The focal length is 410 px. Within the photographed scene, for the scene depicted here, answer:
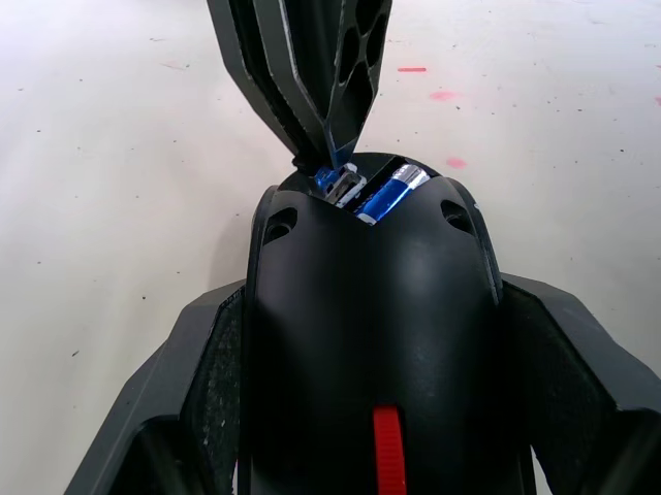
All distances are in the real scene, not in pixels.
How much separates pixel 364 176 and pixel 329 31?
0.037 m

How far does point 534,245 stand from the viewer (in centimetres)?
11.5

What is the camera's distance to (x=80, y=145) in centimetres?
15.1

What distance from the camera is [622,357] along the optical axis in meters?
0.060

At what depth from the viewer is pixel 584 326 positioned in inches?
2.62

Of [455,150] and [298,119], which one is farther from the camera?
[455,150]

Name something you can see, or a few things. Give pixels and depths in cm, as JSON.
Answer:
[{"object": "battery", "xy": [390, 193], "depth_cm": 9.6}]

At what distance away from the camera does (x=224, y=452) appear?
0.069 meters

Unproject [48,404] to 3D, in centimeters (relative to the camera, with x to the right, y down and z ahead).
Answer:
(-7.0, 3.7, 9.8)

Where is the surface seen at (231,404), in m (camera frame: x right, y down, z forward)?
(-0.018, 0.028, 0.074)

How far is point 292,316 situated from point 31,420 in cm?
7.2

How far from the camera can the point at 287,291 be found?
0.085m

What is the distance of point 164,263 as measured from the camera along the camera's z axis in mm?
120

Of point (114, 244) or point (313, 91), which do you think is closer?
point (313, 91)

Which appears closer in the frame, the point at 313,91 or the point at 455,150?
the point at 313,91

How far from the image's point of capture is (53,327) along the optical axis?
0.110 metres

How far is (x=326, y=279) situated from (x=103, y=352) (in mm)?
66

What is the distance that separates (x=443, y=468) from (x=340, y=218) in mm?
54
